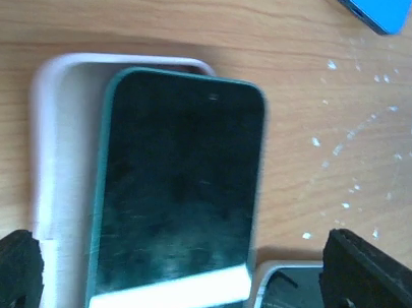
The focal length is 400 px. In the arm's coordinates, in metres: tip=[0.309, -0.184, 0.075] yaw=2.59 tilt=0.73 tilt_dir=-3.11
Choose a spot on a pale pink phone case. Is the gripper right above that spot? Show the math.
Pale pink phone case: pixel (57, 169)
Going straight down, the gripper lands at: (96, 206)
Offset right in the picture ≈ -0.010 m
Offset up in the picture ≈ 0.012 m
Picture right, in the arm's axes = (cos(yaw), sin(yaw)) = (cos(2.59), sin(2.59)) = (-0.852, 0.524)
Picture up, in the arm's axes = (-sin(yaw), cos(yaw)) = (-0.524, -0.852)
Move = offset right × picture right + offset up × picture up = -0.010 × (-0.852, 0.524) + 0.012 × (-0.524, -0.852) = (0.002, -0.015) m
Target = tip + move = (0.309, -0.184) + (0.002, -0.015) = (0.311, -0.199) m
Distance to move = √(0.002² + (-0.015)²) = 0.015 m
Lined up (within 0.02 m)? 0.015 < 0.02, so yes
